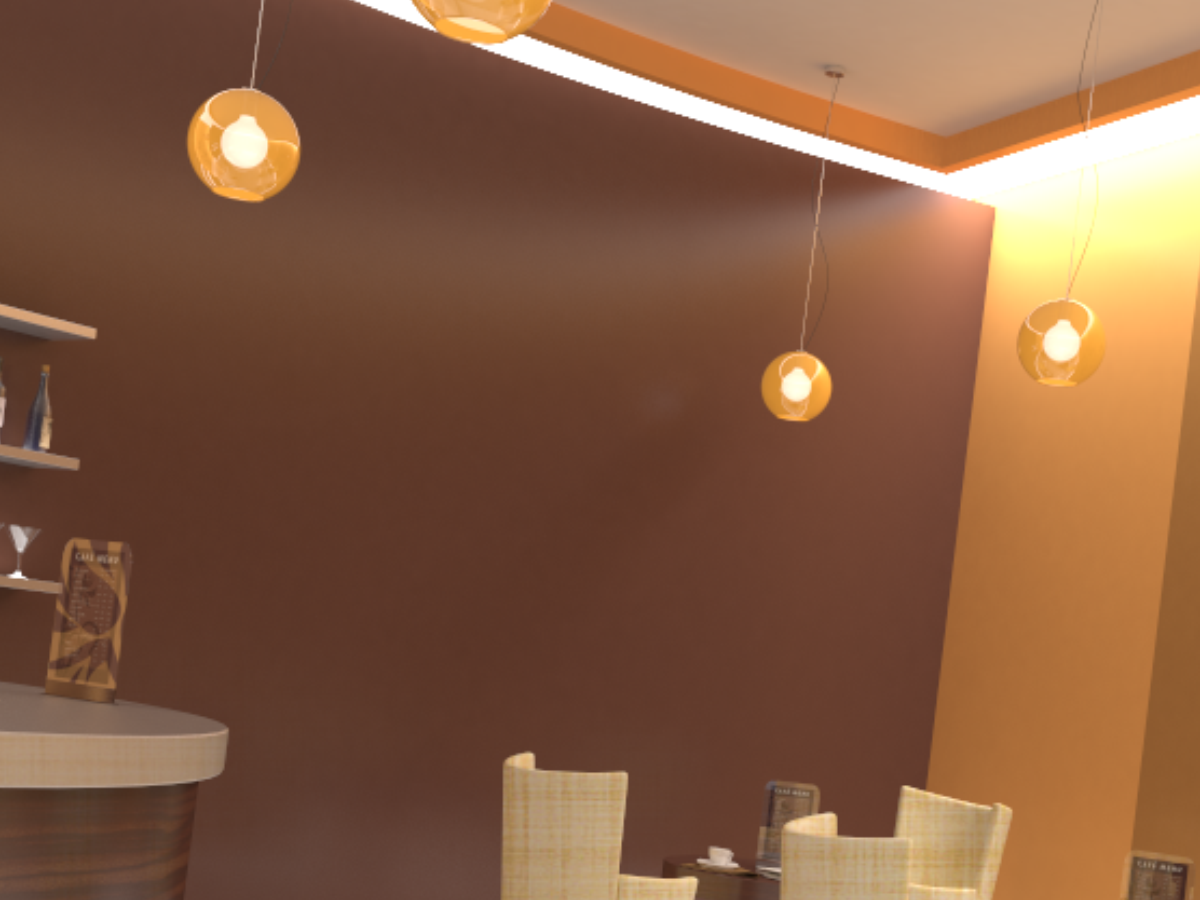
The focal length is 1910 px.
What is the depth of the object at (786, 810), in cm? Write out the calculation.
Opposite edges: (789, 781), (775, 874)
Actual size ≈ 35.0 cm
Size in pixels = sqrt((789 - 775)^2 + (874 - 781)^2) = 94 px
Depth = focal length * actual size / size in pixels = 1910 * 35.0 / 94 = 711.2 cm
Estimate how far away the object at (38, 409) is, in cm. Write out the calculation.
Opposite edges: (42, 366), (36, 451)
Actual size ≈ 28.9 cm
Size in pixels = sqrt((42 - 36)^2 + (451 - 366)^2) = 85 px
Depth = focal length * actual size / size in pixels = 1910 * 28.9 / 85 = 649.4 cm
